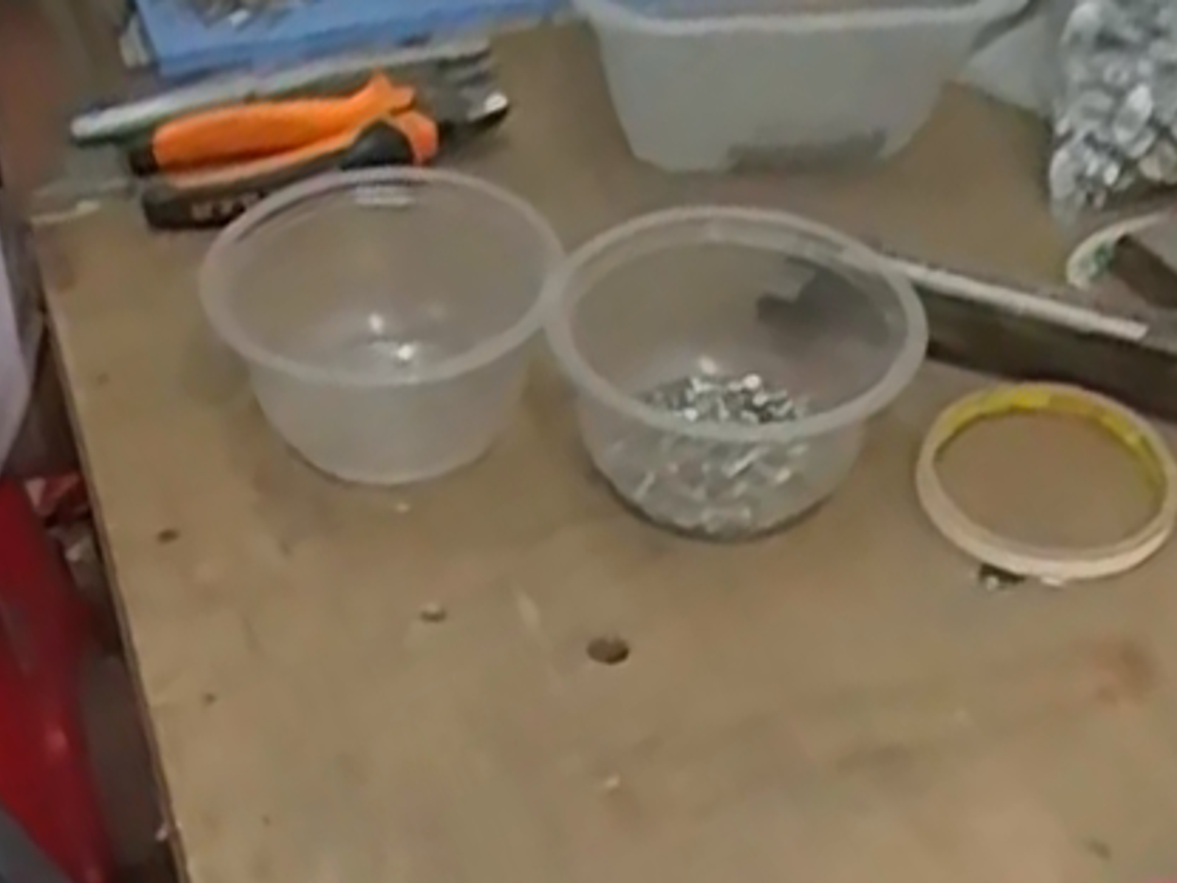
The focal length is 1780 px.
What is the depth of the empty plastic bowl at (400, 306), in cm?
60.4
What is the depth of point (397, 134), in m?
0.710
